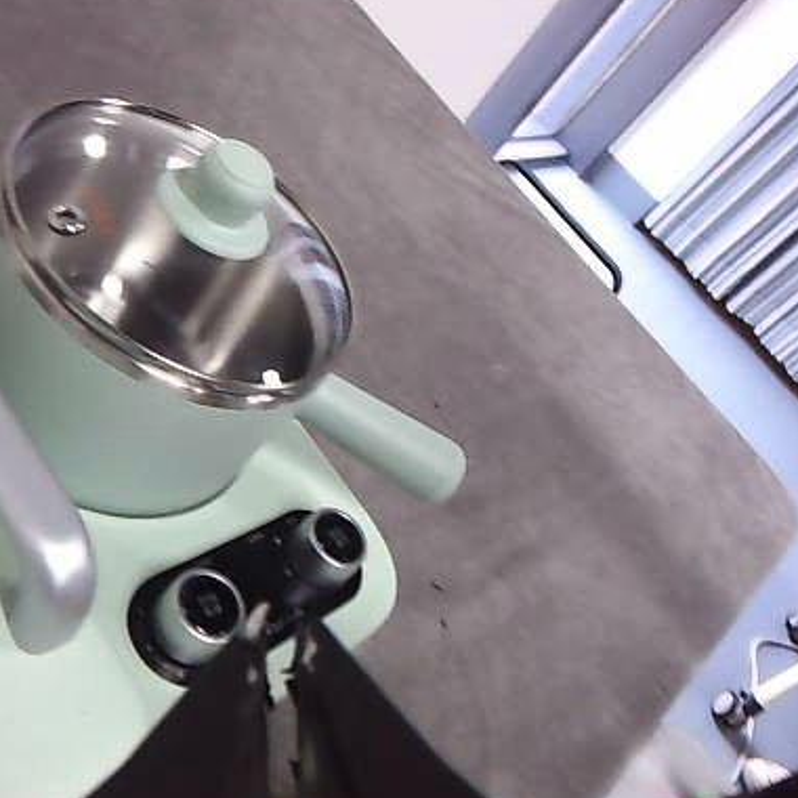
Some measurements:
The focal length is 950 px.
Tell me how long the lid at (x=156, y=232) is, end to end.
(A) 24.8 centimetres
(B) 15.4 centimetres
(B) 15.4 centimetres
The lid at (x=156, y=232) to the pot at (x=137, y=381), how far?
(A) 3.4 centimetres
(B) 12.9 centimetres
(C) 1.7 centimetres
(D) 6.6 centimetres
(D) 6.6 centimetres
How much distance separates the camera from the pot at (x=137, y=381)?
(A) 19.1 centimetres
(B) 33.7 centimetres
(B) 33.7 centimetres
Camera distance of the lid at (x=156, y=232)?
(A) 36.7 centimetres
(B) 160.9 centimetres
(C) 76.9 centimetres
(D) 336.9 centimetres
(A) 36.7 centimetres
